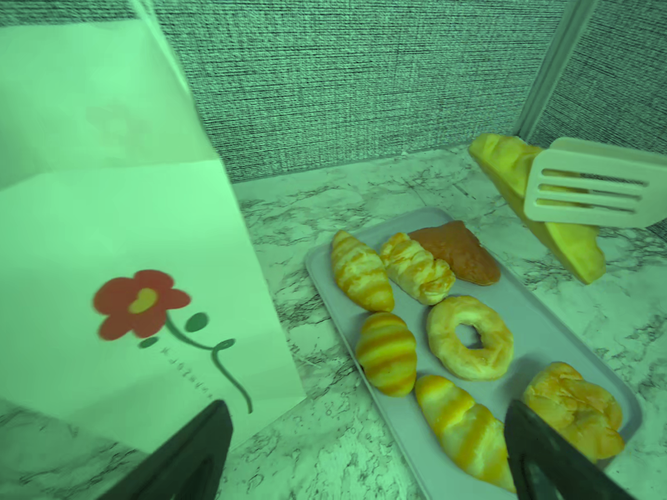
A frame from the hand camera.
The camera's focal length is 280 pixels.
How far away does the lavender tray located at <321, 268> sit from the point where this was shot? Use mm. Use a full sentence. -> Measured from the camera, the lavender tray located at <321, 268> is 415 millimetres away.
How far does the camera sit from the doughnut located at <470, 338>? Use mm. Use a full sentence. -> The doughnut located at <470, 338> has a depth from the camera of 339 millimetres.
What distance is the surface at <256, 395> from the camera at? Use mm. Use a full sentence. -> The surface at <256, 395> sits 248 millimetres from the camera.
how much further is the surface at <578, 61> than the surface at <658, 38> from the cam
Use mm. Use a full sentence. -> The distance from the camera to the surface at <578, 61> exceeds that to the surface at <658, 38> by 127 millimetres.
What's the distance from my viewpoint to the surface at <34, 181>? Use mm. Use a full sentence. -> The distance between the lens and the surface at <34, 181> is 103 millimetres.
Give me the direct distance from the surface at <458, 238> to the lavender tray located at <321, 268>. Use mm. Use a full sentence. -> Going straight from the surface at <458, 238> to the lavender tray located at <321, 268> covers 204 millimetres.
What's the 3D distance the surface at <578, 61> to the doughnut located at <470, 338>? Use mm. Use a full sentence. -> The vector from the surface at <578, 61> to the doughnut located at <470, 338> has a length of 677 millimetres.
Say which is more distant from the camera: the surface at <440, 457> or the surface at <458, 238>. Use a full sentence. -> Looking at the surface at <440, 457> and the surface at <458, 238>, the one further back is the surface at <458, 238>.
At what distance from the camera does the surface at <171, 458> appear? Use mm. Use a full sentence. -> Relative to the camera, the surface at <171, 458> sits at a depth of 72 millimetres.
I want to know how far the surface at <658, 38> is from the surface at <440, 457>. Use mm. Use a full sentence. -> The segment joining the surface at <658, 38> and the surface at <440, 457> has a length of 765 millimetres.
